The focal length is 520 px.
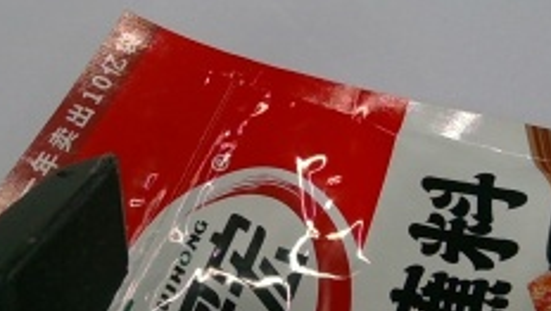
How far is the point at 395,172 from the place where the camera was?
0.147 metres

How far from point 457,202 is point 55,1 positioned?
0.566ft

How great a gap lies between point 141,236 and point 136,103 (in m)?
0.044

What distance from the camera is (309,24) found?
0.187m

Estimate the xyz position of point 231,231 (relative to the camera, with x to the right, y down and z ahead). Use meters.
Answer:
(-0.012, 0.021, 0.145)

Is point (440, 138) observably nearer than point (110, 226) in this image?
No

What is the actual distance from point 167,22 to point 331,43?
6.3cm

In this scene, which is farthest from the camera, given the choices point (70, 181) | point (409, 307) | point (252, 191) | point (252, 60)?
point (252, 60)

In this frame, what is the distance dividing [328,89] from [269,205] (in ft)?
0.145

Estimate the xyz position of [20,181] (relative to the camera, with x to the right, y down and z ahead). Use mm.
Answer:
(-73, 8, 148)

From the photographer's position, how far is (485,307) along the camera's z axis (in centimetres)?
12.0

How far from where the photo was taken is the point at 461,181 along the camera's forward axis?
0.460 feet

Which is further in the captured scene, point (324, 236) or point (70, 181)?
point (324, 236)

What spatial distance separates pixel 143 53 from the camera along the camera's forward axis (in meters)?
0.172

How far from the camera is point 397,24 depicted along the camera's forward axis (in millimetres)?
183

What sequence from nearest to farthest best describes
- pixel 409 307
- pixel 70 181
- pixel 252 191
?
pixel 70 181
pixel 409 307
pixel 252 191

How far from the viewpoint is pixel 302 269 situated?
0.450 feet

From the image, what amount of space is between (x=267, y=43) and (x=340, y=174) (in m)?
0.061

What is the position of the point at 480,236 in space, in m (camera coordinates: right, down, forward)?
(0.052, 0.021, 0.130)

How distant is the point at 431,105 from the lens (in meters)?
0.158

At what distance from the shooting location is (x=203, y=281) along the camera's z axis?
0.454 ft

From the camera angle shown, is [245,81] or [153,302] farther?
[245,81]
